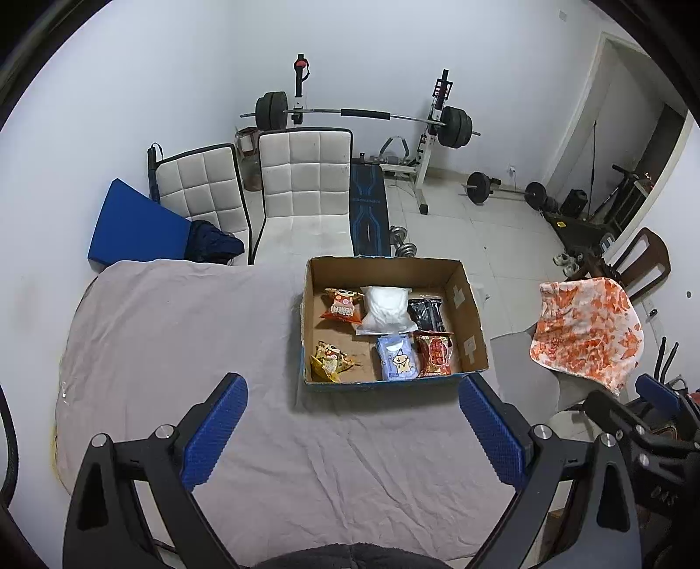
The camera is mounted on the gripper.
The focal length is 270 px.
<question>Looking at this photo, would you say the spot at 544,103 is nearer to the camera than the spot at 556,176?</question>
<answer>Yes.</answer>
<question>What's the z-distance of the spot at 520,302 from the camera? Use metres. No need to be exact. Tell me briefly.</question>
<answer>Roughly 1.6 m.</answer>
<question>Can you tell if the spot at 339,152 is more than 2 m away from the camera?</question>
<answer>No.</answer>
<question>depth of the spot at 302,102
Use metres. No need to be exact. Answer in a sentence.</question>
<answer>Its depth is about 1.5 m.</answer>
